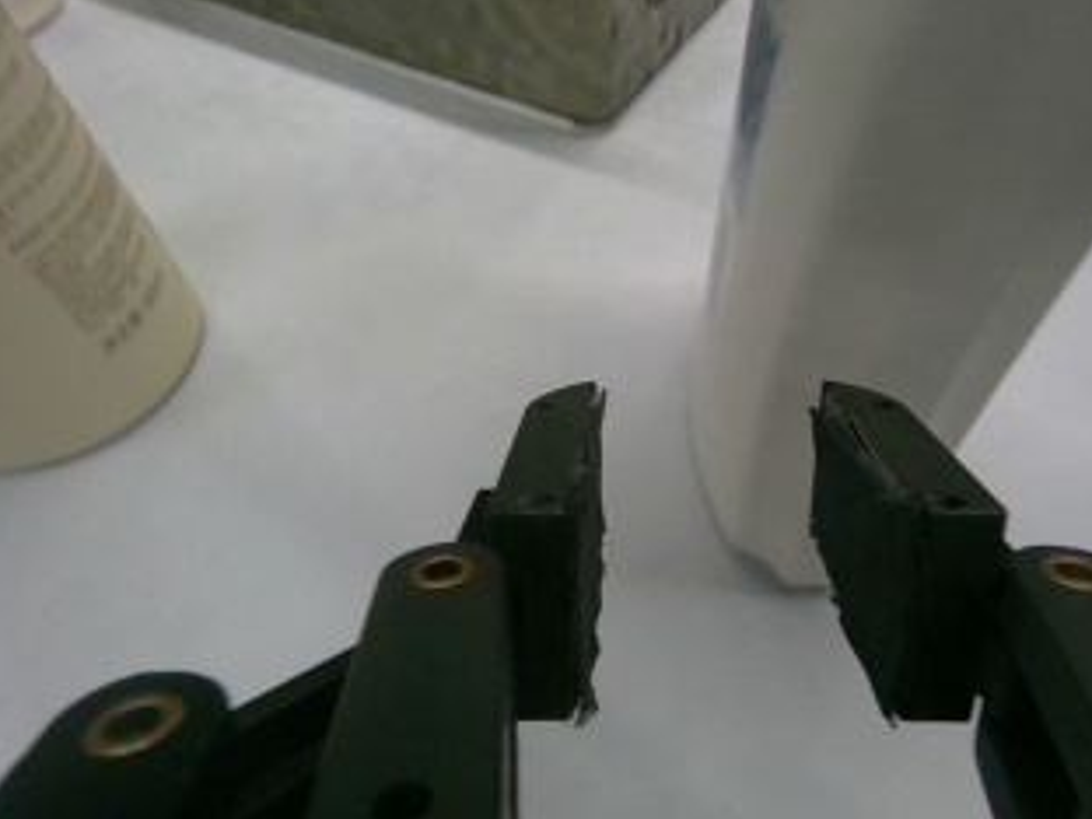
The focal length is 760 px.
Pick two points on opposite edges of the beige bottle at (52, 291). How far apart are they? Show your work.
Actual size ~ 9.5 cm
Edge pixels: (52, 75), (52, 463)
Size in pixels = 463 - 75 = 388 px
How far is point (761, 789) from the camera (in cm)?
15.9
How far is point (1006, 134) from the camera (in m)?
0.090
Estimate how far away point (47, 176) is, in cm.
16.1
